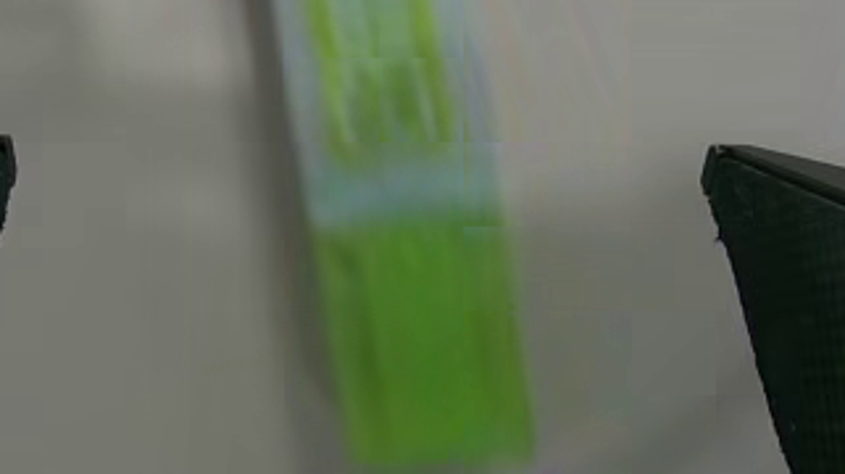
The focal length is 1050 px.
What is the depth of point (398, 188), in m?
0.147
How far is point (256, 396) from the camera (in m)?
0.154
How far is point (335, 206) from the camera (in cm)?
14.9
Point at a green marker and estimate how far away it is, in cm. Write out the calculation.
Pixel: (377, 51)
Edges: (282, 71), (466, 39)
Size in pixels = sqrt((466 - 282)**2 + (71 - 39)**2) = 187 px
Actual size ~ 2.7 cm
Depth = focal length * actual size / size in pixels = 1050 * 2.7 / 187 = 15.2 cm
